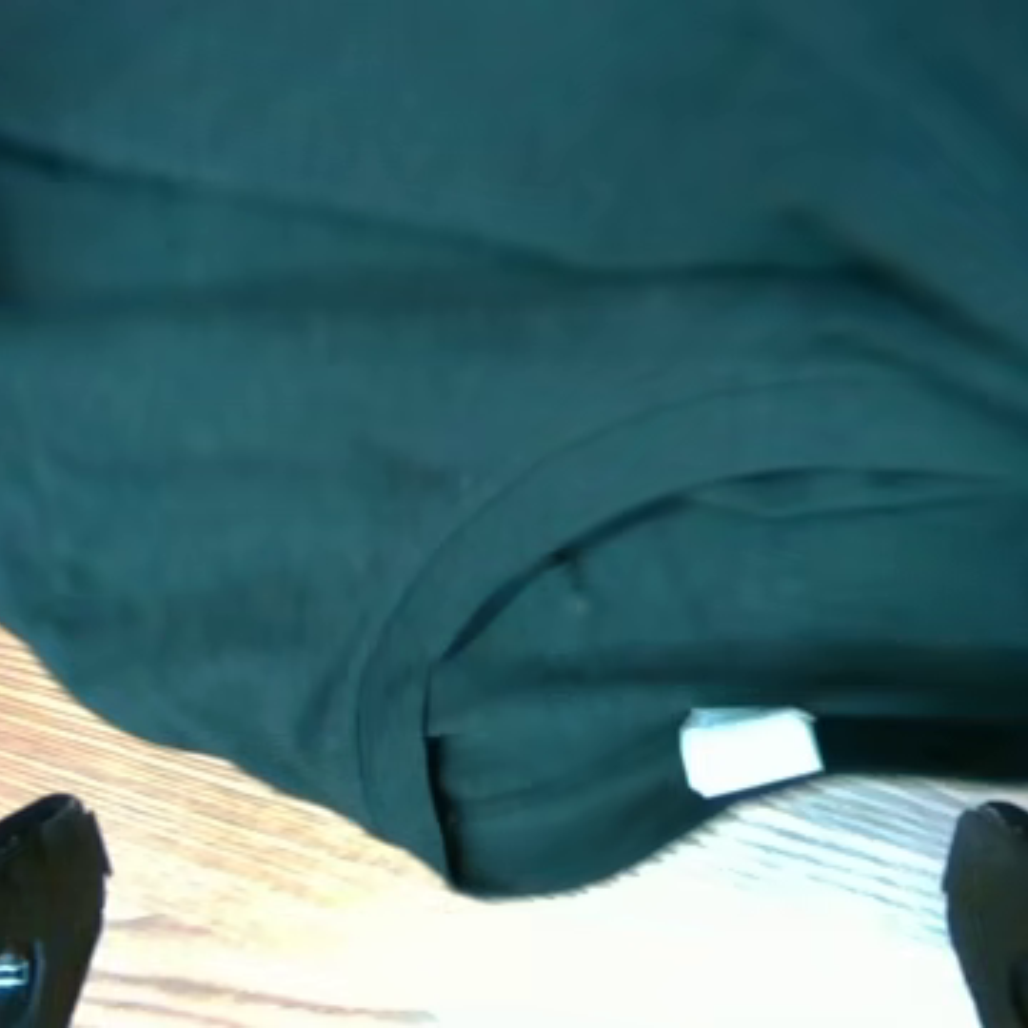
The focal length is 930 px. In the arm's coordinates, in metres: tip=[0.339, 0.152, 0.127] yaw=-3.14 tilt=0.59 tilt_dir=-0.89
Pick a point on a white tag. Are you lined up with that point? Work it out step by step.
White tag: pixel (749, 743)
Going straight down, the gripper lands at: (748, 670)
Error right in the image ≈ 0.001 m
Error up in the image ≈ -0.017 m
Image right, in the arm's axes = (cos(yaw), sin(yaw)) = (cos(-3.14), sin(-3.14)) = (-1.000, -0.002)
Image up, in the arm's axes = (-sin(yaw), cos(yaw)) = (0.002, -1.000)
Move = error right × image right + error up × image up = 0.001 × (-1.000, -0.002) + (-0.017) × (0.002, -1.000) = (-0.001, 0.017) m
Target = tip + move = (0.339, 0.152) + (-0.001, 0.017) = (0.338, 0.169) m
Distance to move = √((-0.001)² + 0.017²) = 0.017 m
Lined up (within 0.02 m)? 0.017 < 0.02, so yes
